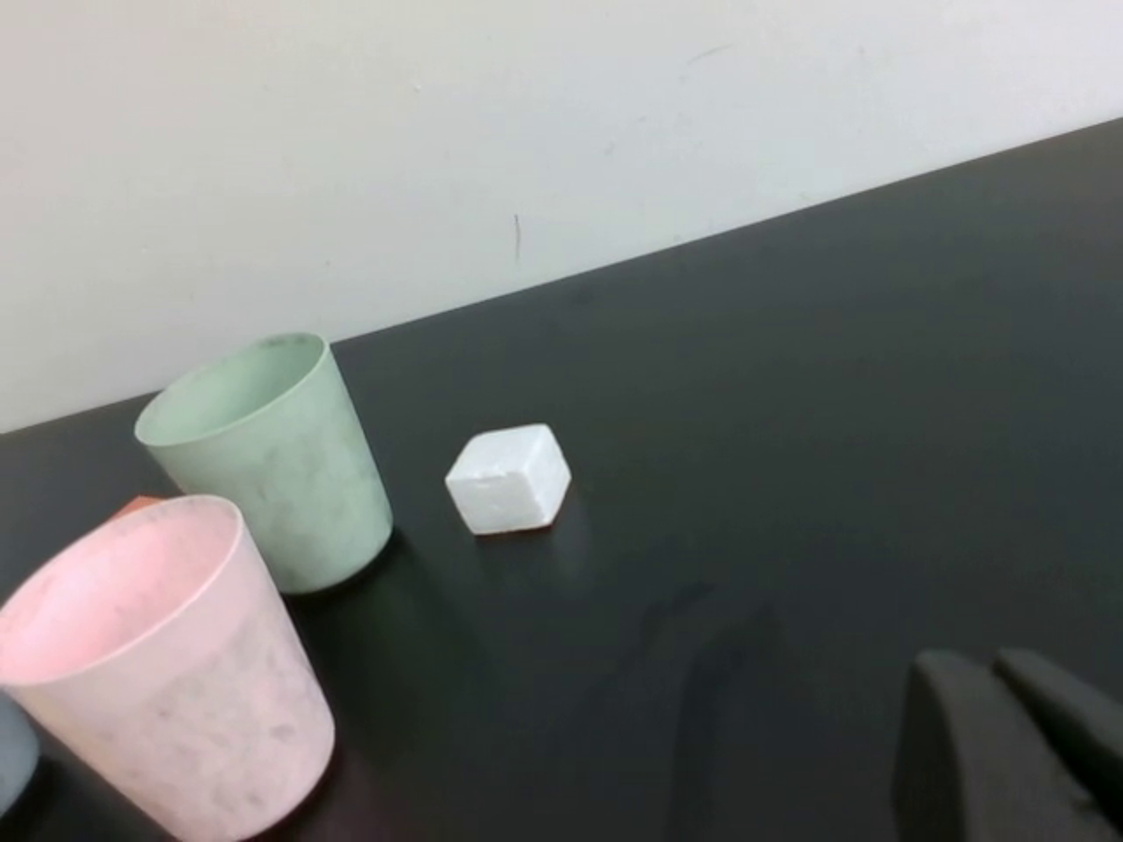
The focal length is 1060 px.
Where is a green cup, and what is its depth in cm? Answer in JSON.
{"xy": [281, 456], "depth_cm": 38.3}
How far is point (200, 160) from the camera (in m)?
0.625
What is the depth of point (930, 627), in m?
0.287
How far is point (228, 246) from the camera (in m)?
0.656
